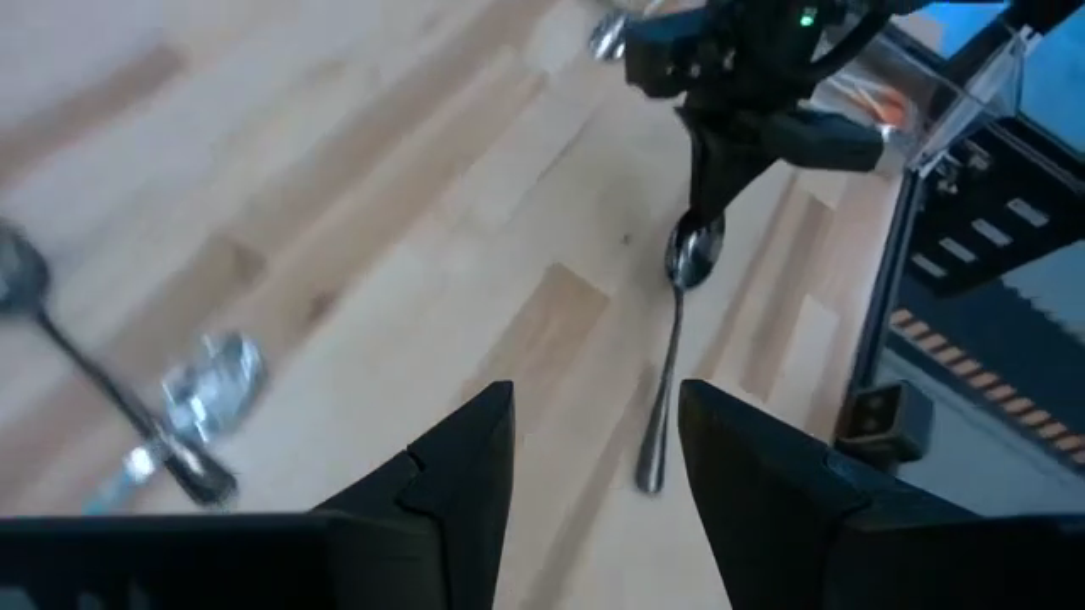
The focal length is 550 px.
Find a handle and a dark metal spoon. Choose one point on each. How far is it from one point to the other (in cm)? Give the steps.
Handle: at (653, 446), depth ≈ 34.5 cm
Dark metal spoon: at (695, 243), depth ≈ 38.3 cm
Offset in the image plane ≈ 13.7 cm
Depth offset = 38.3 - 34.5 = 3.8 cm
Total distance = √(offset in the image plane² + depth offset²) = √(13.7² + 3.8²) = 14.2 cm
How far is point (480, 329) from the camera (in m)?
0.342
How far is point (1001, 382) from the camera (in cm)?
156.8
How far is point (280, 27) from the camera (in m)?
0.386
